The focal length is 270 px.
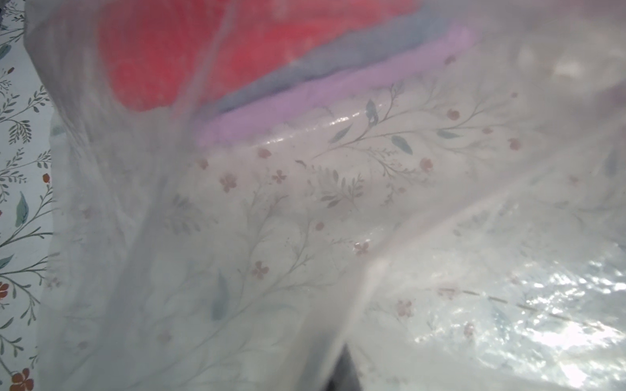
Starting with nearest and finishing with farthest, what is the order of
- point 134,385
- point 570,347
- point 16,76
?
point 570,347
point 134,385
point 16,76

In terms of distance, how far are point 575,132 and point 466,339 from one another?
0.189 m

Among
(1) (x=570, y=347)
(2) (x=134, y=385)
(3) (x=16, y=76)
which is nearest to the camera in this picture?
(1) (x=570, y=347)

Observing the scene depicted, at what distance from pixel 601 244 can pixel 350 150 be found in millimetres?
203

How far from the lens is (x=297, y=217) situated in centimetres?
22.8

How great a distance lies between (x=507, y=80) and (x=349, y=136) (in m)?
0.155

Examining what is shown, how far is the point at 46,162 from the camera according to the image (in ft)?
0.915

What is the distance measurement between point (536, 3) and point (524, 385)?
32.2 centimetres

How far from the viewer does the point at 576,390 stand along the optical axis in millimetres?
168

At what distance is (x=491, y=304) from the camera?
18.9cm

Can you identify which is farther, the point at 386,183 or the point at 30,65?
the point at 30,65

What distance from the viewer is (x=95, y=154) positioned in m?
0.274

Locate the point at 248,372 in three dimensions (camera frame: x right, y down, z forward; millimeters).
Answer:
(-47, 121, 201)

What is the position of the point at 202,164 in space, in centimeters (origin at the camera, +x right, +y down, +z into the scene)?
(-10.2, -2.8, 25.5)

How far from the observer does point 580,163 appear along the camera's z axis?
20.8cm

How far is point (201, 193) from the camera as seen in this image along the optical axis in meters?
0.246

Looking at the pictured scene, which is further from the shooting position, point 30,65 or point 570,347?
point 30,65

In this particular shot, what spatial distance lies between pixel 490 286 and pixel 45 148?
0.426m

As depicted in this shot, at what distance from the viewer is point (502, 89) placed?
0.235 metres

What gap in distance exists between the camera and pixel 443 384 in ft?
0.592

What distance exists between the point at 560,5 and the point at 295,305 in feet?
1.206

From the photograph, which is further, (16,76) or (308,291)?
(16,76)

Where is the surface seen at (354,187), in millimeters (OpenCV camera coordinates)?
(37, -7, 229)
